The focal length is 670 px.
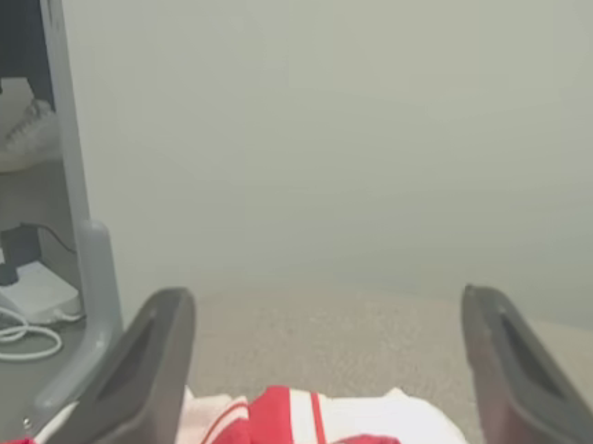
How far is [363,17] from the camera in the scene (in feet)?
2.112

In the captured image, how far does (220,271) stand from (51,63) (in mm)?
299

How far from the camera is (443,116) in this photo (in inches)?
25.90

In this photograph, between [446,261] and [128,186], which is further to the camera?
[128,186]

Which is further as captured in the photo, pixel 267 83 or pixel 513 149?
pixel 267 83

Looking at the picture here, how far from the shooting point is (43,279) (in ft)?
3.848

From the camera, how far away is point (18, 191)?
1.599m

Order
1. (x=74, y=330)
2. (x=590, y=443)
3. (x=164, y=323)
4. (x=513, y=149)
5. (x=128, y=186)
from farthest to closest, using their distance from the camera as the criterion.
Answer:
(x=74, y=330)
(x=128, y=186)
(x=513, y=149)
(x=164, y=323)
(x=590, y=443)

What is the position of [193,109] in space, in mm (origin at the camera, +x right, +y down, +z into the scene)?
(-111, -120, 742)

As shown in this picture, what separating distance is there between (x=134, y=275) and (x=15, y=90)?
1.214 metres

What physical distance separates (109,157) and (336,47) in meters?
0.306

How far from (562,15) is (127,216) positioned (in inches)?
20.86

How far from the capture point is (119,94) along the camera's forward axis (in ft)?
2.496

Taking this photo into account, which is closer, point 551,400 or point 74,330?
point 551,400

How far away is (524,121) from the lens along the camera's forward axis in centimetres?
63.5

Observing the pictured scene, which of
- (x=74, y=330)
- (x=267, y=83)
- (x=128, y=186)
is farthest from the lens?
(x=74, y=330)

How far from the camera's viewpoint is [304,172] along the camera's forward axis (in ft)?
2.400

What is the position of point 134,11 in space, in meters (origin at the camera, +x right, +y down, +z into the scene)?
(-0.166, -0.215, 0.713)

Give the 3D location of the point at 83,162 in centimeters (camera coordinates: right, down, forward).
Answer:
(-25.1, -6.8, 81.5)

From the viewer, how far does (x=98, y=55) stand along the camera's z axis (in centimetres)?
74.9

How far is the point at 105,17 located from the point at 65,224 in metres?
0.800

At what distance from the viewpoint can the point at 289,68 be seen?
68.8 cm

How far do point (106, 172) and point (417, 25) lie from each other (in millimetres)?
403
